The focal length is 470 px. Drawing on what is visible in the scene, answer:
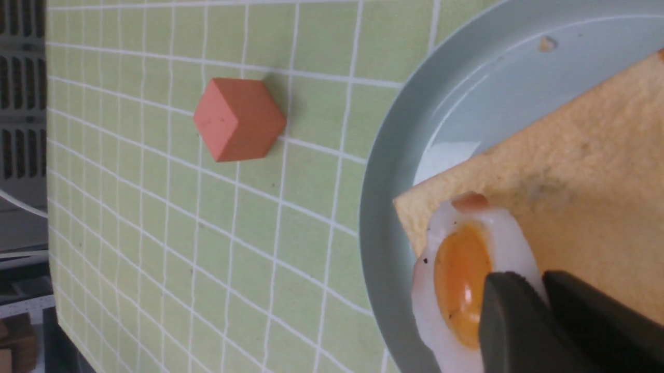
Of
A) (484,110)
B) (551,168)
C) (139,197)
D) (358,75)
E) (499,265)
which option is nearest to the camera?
(499,265)

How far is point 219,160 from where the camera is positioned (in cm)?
28.4

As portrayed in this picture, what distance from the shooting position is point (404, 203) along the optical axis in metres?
0.207

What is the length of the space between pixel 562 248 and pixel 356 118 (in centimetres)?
12.6

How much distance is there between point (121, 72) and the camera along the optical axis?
44.9 cm

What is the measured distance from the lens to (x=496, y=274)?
0.350 feet

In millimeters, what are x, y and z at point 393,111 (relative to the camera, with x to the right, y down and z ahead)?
(23, -37, 207)

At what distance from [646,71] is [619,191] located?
3.6 centimetres

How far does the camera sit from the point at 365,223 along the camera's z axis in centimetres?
22.4

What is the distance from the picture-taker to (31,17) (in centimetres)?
62.5

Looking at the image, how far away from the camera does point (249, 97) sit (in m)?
0.280

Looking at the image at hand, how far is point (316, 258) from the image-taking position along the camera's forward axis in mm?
283

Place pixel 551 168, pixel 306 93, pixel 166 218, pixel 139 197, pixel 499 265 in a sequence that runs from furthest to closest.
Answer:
pixel 139 197
pixel 166 218
pixel 306 93
pixel 551 168
pixel 499 265

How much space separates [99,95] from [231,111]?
0.302 meters

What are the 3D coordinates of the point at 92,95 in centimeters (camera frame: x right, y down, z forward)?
(-26.9, -10.8, 50.9)

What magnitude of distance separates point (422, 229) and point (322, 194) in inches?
3.51

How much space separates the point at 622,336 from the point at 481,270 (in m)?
0.063

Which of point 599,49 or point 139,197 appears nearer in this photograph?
point 599,49

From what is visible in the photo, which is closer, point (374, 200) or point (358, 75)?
point (374, 200)

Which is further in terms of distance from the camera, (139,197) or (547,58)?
(139,197)

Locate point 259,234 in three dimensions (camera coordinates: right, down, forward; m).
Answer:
(-0.056, 0.027, 0.321)

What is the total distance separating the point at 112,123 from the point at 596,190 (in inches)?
17.98

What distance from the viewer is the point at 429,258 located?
0.177m
